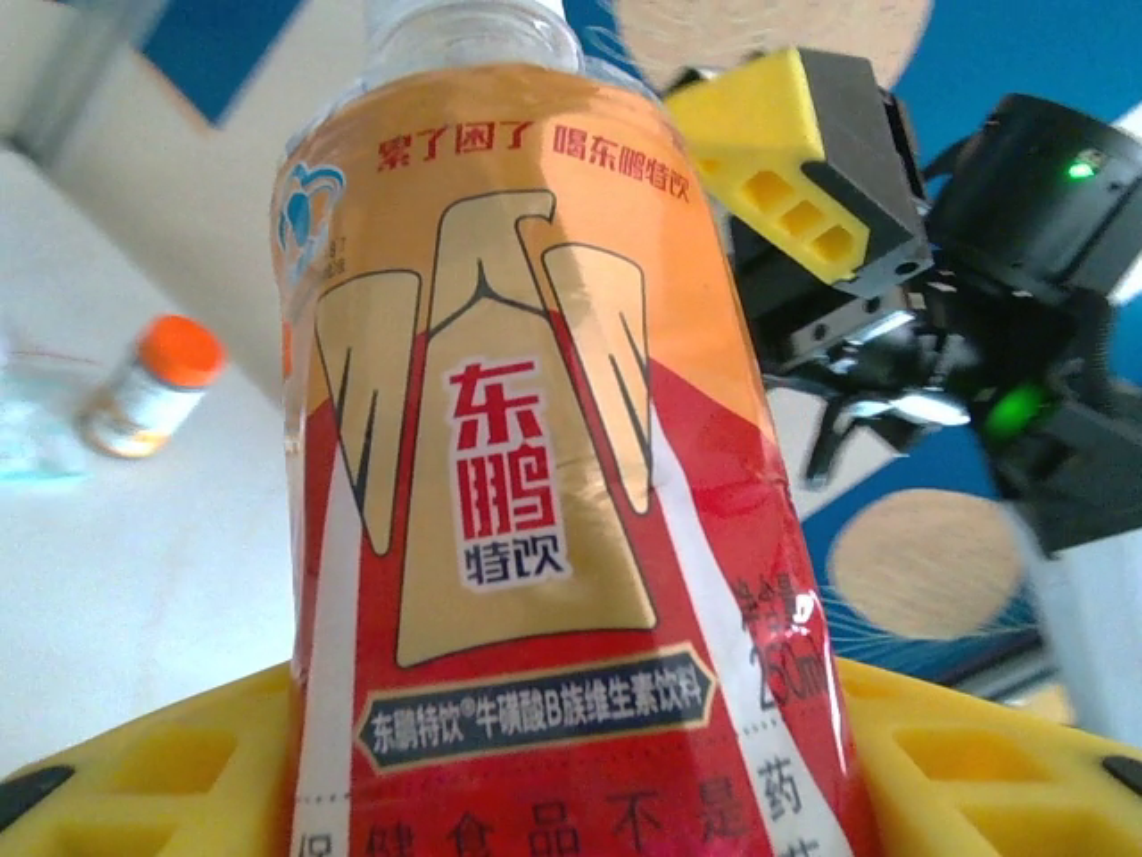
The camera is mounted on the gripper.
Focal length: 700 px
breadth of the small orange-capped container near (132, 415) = 5 cm.
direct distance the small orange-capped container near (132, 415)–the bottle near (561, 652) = 53 cm.
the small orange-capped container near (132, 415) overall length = 12 cm.
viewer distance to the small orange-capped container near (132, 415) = 49 cm.
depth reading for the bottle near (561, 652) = 5 cm.
